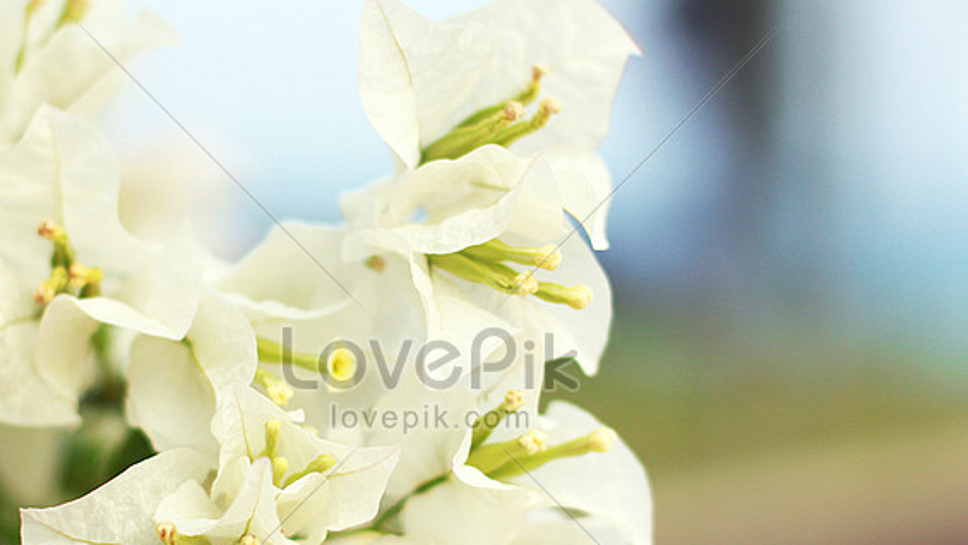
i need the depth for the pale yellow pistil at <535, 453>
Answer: Roughly 8 in.
